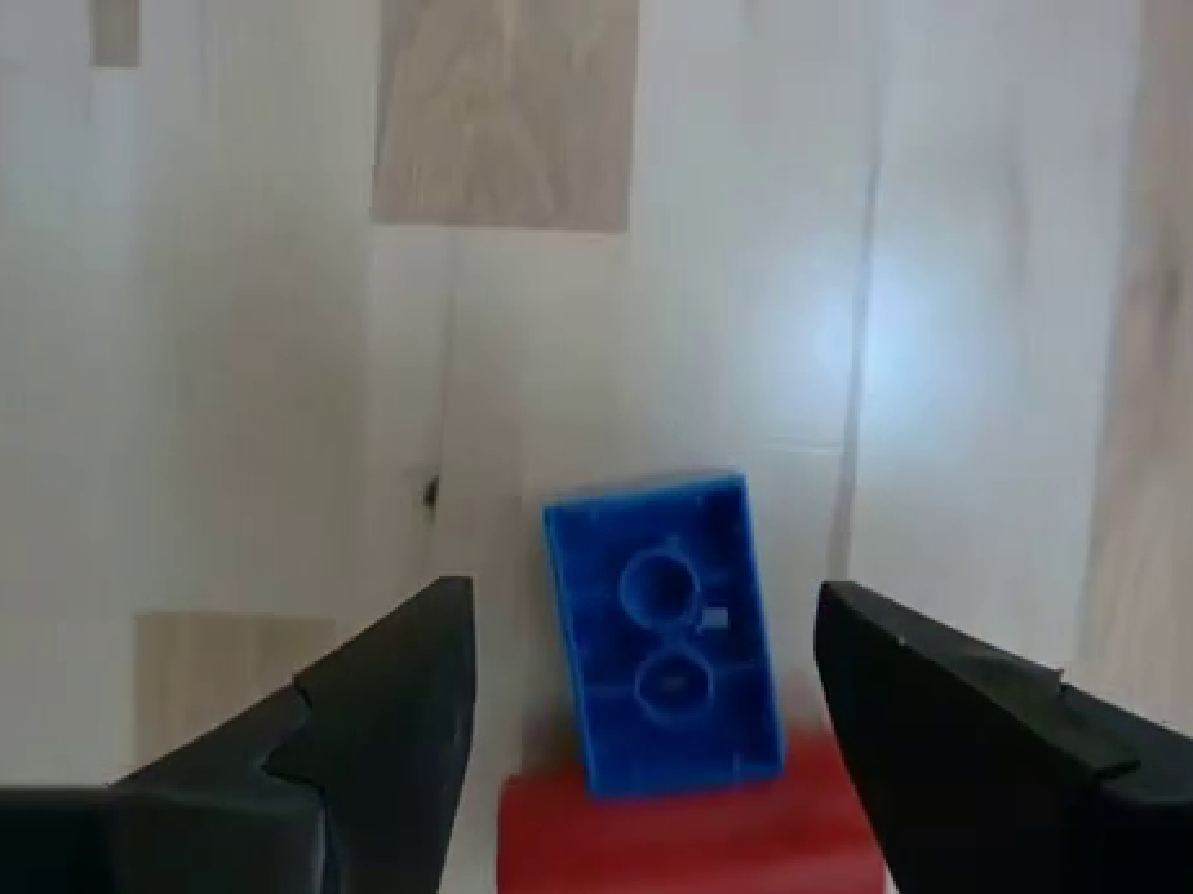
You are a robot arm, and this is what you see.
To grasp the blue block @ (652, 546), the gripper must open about 3.2cm.
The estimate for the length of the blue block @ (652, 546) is 4.9cm.
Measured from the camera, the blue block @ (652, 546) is 13.5cm away.
